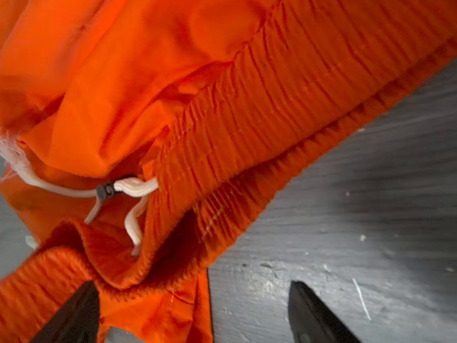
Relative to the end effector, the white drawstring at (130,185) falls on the left.
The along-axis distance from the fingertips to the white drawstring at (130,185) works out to 3 in.
